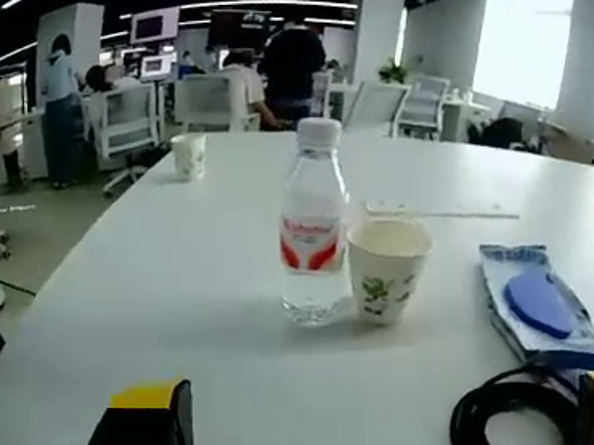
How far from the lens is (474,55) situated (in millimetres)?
3621

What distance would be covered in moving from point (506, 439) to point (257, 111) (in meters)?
2.651

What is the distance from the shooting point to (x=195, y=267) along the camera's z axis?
387 mm

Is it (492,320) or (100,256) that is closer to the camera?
(492,320)

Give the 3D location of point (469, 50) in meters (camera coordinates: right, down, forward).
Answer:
(2.180, -2.372, 3.716)

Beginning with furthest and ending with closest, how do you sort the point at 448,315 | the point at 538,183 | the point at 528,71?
the point at 528,71 → the point at 538,183 → the point at 448,315

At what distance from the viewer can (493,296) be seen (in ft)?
1.020

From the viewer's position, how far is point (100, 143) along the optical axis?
2.353m

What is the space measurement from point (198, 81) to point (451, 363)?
266.9 centimetres

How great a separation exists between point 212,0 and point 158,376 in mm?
5702

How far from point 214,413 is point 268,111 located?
2.556 meters

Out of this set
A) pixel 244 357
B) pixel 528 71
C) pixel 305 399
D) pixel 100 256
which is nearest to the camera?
pixel 305 399

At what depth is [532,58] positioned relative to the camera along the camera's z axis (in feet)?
8.700

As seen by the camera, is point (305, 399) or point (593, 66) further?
point (593, 66)

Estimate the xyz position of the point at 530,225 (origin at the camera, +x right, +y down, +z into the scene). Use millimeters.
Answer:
(406, 2, 495)

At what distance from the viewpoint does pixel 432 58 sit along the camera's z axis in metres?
4.677

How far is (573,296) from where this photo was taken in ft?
0.979

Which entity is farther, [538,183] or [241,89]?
[241,89]

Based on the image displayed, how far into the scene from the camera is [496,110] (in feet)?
9.102

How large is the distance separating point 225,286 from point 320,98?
8.892 feet

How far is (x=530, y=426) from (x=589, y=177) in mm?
1140

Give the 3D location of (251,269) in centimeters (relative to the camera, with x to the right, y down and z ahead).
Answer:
(-5.3, 5.2, 38.6)

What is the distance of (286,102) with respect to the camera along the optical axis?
259.0cm
